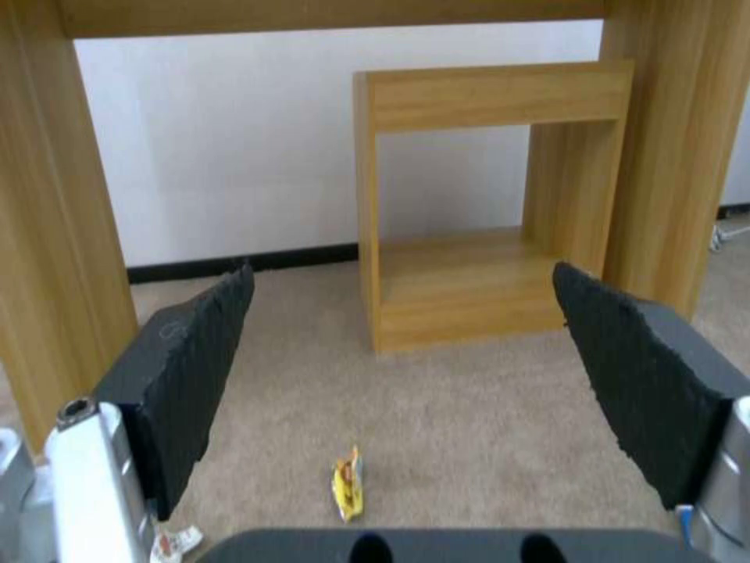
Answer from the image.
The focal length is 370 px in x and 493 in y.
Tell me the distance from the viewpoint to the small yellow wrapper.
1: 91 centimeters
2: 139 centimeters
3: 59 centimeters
3

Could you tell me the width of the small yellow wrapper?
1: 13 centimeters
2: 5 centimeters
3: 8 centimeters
2

